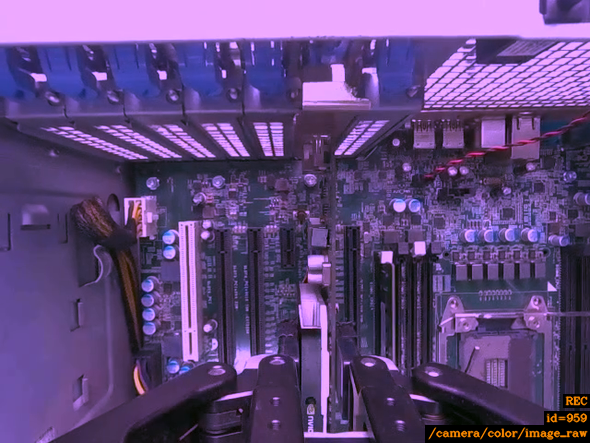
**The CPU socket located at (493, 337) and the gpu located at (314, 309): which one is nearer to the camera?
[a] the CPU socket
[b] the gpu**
b

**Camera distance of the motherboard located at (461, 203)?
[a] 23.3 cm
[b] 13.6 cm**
a

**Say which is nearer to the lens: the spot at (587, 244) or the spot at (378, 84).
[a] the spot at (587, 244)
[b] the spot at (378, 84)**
b

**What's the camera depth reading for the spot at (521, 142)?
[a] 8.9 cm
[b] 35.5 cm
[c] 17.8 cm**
c

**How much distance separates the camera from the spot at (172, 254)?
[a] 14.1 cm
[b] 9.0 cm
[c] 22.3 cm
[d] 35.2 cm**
c

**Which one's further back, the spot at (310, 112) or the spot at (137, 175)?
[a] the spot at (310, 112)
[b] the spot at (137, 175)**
b

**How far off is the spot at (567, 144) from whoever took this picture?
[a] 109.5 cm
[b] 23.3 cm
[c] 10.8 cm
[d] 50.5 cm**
b

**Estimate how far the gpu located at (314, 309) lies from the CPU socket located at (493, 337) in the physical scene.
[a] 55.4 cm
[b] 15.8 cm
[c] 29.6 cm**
b

